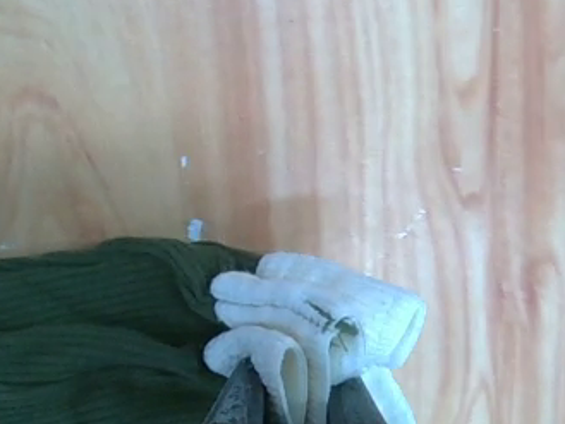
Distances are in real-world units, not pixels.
spatial distance pixel x=169, y=351 to pixel x=294, y=28: 0.072 m
spatial distance pixel x=69, y=260 to pixel x=272, y=45: 0.061 m
spatial distance pixel x=534, y=232 to pixel x=533, y=11: 0.050 m
pixel x=533, y=11 distance to camera: 0.166 m
